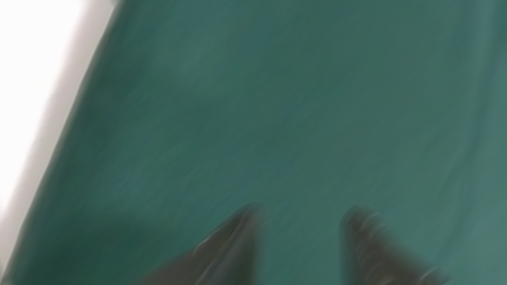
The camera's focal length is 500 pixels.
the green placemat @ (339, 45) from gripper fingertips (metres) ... 0.129
